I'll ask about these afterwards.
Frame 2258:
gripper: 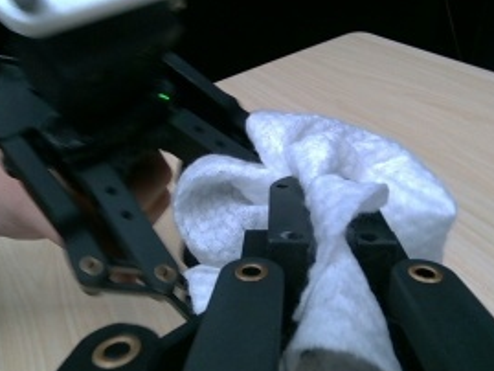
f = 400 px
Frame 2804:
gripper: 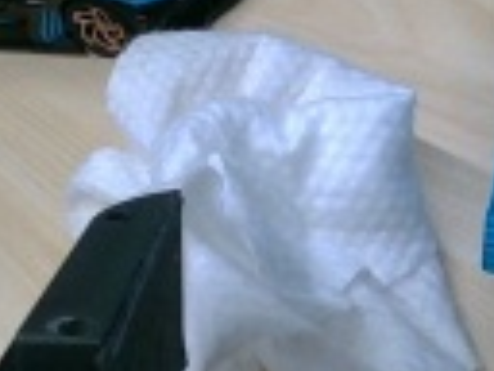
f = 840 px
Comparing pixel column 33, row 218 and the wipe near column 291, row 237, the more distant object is pixel column 33, row 218.
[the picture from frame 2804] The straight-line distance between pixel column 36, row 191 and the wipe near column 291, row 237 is 10.4 centimeters.
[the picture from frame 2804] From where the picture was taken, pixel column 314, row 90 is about 16.6 centimeters away.
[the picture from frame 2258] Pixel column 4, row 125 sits 13.5 centimeters from the camera.
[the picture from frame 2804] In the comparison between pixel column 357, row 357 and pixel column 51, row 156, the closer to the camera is pixel column 357, row 357.
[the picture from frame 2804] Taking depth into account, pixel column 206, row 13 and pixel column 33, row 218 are 7.9 centimeters apart.
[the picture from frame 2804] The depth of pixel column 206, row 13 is 24.9 centimeters.
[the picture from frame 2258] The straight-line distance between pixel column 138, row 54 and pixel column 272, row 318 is 9.5 centimeters.
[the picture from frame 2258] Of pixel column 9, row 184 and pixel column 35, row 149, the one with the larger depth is pixel column 9, row 184.
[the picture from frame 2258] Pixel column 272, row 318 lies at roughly 5.8 centimeters from the camera.
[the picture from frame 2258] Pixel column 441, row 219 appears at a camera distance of 9.4 centimeters.
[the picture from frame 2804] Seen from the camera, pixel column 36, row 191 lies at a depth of 22.6 centimeters.
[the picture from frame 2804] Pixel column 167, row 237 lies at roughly 9.3 centimeters from the camera.
